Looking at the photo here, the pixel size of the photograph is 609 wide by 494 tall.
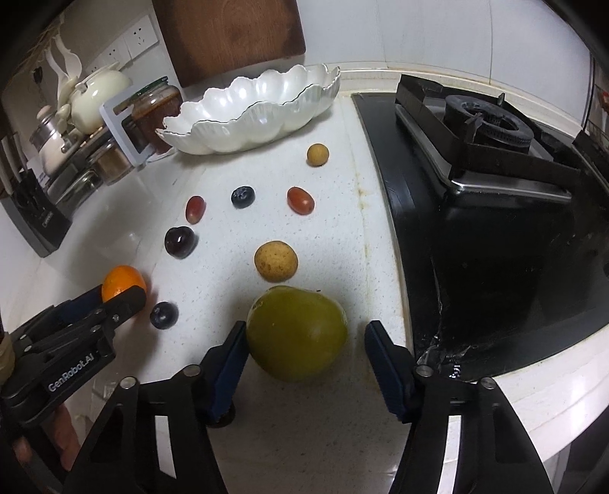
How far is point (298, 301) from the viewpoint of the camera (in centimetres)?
9.5

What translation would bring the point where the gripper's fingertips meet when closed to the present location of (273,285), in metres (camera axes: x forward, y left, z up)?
(0.027, 0.024, 0.020)

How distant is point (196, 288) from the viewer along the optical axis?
0.17m

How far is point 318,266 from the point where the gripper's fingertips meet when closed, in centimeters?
4.3

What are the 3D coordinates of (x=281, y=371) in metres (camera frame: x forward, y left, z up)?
(0.092, 0.011, -0.047)

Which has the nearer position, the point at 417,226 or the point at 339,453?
the point at 339,453

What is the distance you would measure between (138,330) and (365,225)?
0.665 ft

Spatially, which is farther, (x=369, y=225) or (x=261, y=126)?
(x=261, y=126)

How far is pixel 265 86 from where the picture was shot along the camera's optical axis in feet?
1.16

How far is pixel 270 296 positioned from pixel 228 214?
0.13 meters

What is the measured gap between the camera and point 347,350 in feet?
0.40

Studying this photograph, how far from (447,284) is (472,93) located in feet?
1.05

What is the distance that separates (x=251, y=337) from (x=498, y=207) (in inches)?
8.53

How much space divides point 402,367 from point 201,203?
0.21 meters

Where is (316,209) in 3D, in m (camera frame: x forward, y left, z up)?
(0.187, -0.007, 0.041)

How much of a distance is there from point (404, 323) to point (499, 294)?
0.231ft

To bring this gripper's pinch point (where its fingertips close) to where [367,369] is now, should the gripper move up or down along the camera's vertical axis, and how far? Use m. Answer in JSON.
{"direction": "down", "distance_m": 0.022}

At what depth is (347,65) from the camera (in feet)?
1.10

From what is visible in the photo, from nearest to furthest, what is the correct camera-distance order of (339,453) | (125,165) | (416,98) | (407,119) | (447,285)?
1. (339,453)
2. (447,285)
3. (416,98)
4. (407,119)
5. (125,165)

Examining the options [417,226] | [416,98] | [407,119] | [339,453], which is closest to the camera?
[339,453]

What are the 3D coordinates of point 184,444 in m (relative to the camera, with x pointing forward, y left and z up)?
(0.041, 0.032, -0.048)

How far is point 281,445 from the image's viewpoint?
0.10 meters

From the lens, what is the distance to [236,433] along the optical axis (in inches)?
4.06

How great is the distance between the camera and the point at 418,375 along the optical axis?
2.73 inches

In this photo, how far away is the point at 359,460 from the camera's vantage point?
3.39 inches

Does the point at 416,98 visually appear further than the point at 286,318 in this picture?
Yes

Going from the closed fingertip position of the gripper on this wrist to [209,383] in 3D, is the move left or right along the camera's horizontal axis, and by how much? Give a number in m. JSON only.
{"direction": "left", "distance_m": 0.035}
